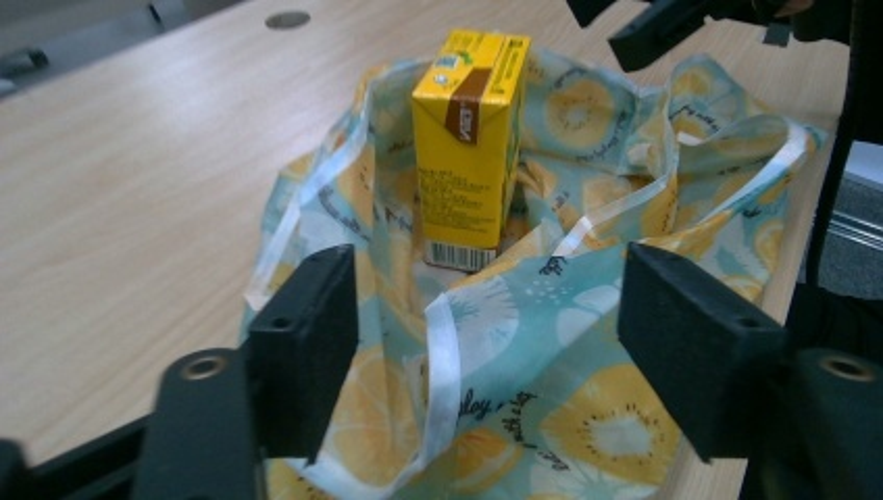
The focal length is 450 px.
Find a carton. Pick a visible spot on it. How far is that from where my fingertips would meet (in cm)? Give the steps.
Where the fingertips would meet: pixel (480, 280), depth ≈ 11.4 cm
Carton: pixel (469, 146), depth ≈ 19.1 cm
Ahead = object depth − fingertip depth = 19.1 − 11.4 = 7.7 cm
Right of the fingertips ≈ 0.2 cm
Down from the fingertips ≈ -5.1 cm
Straight-line distance = √(ahead² + right² + down²) = √(7.7² + 0.2² + (-5.1)²) = 9.2 cm
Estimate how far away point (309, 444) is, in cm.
7.3
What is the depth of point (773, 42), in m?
0.421
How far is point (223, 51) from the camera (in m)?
0.451
